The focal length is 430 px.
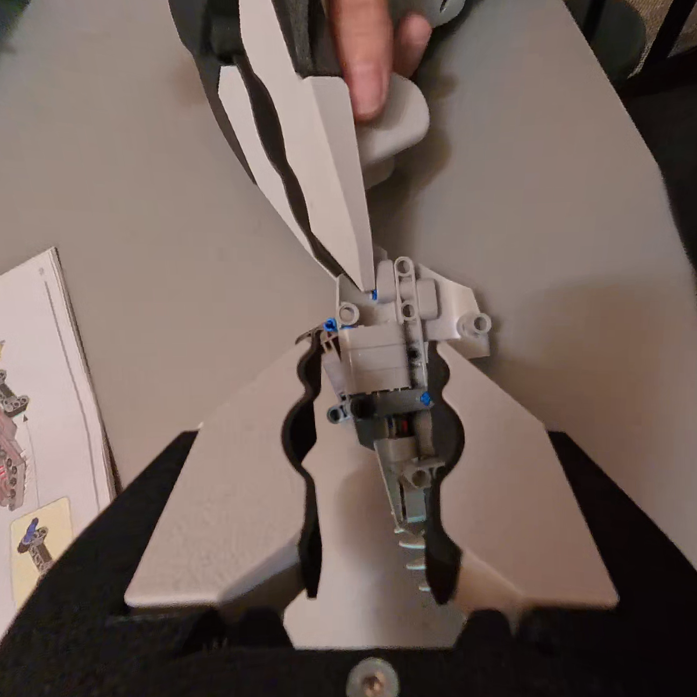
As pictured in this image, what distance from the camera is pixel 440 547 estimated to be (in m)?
0.07

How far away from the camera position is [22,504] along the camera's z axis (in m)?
0.21

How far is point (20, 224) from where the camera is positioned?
0.833ft

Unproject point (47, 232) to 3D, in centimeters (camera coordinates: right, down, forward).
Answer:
(-15.7, -5.8, 24.8)

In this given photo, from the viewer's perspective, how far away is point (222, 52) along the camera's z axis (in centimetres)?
17.8

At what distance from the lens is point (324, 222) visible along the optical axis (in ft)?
0.50

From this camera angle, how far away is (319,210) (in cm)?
15.2

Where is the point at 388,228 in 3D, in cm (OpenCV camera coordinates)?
(2.0, -5.2, 20.1)

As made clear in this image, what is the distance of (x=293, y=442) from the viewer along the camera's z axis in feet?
0.31

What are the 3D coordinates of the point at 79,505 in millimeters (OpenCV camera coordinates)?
(-119, 72, 197)

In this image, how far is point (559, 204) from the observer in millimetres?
185

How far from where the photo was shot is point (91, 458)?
0.20m
